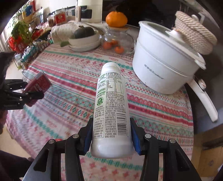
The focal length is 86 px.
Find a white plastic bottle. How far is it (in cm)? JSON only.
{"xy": [111, 108], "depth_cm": 9.6}
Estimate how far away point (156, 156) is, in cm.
4.8
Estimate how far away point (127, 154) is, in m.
0.072
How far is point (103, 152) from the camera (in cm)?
7.1
